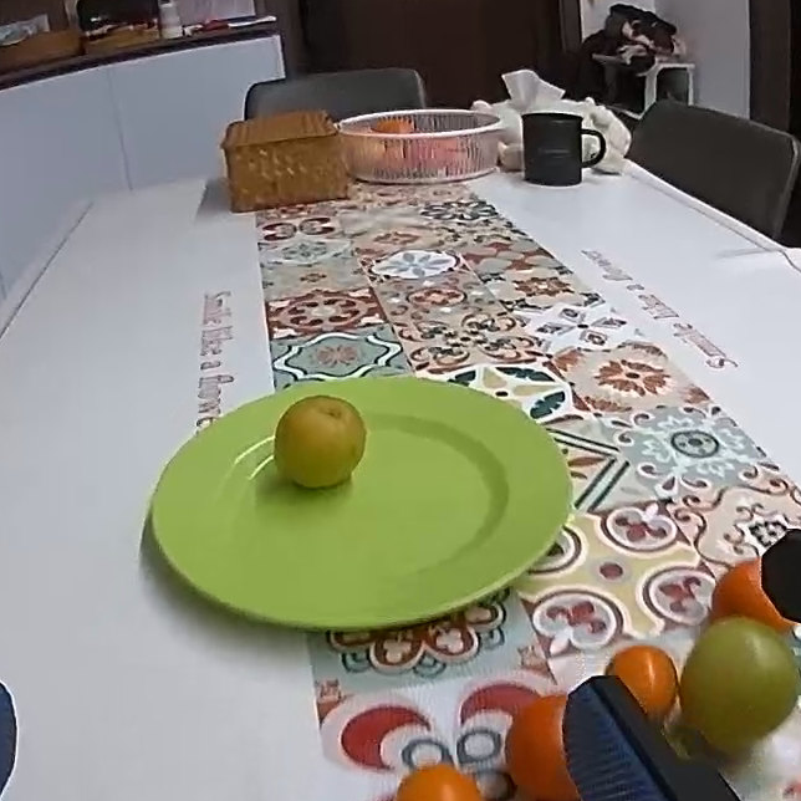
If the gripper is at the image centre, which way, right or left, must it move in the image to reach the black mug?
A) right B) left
A
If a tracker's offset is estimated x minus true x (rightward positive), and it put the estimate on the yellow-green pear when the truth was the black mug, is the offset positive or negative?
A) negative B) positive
A
